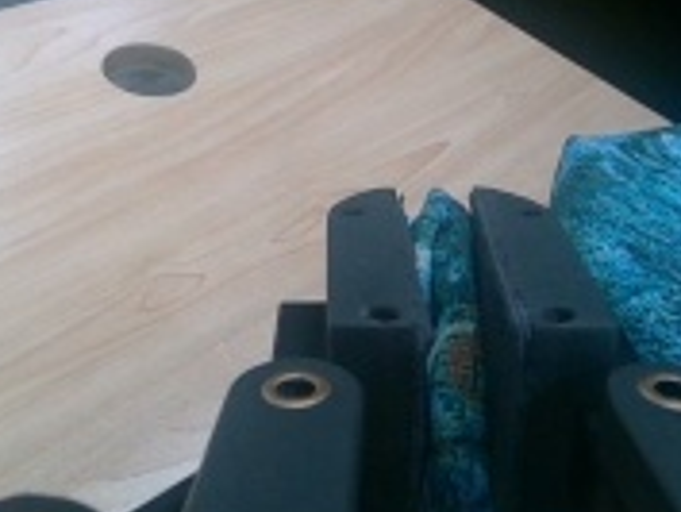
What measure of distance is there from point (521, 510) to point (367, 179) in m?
0.343

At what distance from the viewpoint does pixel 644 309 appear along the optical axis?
0.122m

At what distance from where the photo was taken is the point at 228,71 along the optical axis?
0.459m

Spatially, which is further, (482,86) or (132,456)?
(482,86)

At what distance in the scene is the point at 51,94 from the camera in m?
0.415

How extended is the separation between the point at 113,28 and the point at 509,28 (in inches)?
10.41

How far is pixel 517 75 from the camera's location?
523mm

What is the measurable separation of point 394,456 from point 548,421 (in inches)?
0.59

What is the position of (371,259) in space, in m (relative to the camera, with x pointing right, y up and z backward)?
(0.003, 0.000, -0.093)

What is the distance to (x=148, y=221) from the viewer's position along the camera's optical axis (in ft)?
1.200

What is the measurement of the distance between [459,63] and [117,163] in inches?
9.20

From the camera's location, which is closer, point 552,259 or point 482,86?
point 552,259

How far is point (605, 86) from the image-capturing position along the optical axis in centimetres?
53.3

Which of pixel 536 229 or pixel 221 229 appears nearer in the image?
pixel 536 229

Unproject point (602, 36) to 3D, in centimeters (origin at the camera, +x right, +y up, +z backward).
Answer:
(26.9, 22.6, -84.3)

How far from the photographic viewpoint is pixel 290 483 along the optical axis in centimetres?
6.2

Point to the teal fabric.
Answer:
[448, 340]

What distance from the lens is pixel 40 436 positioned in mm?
285
